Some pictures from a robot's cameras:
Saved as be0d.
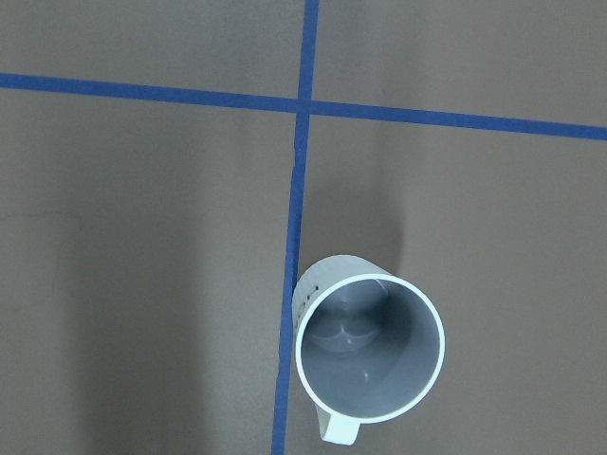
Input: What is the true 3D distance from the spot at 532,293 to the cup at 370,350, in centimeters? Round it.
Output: 14 cm.
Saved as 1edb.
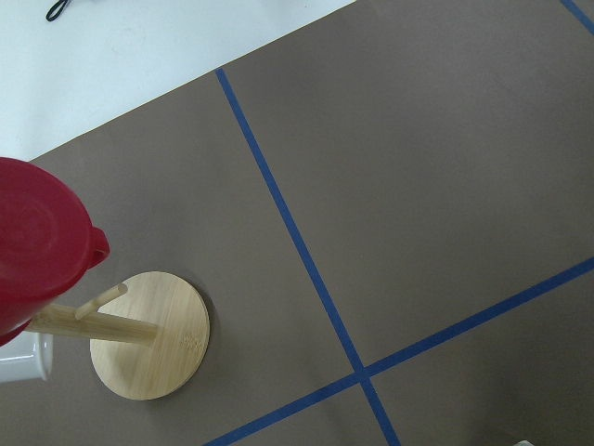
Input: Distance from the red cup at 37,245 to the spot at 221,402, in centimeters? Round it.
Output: 29 cm.
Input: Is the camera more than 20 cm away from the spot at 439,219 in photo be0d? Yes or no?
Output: Yes.
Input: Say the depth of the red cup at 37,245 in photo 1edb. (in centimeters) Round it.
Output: 19 cm.
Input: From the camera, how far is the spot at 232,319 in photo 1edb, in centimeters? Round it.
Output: 45 cm.
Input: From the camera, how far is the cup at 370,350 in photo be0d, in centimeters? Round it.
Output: 32 cm.
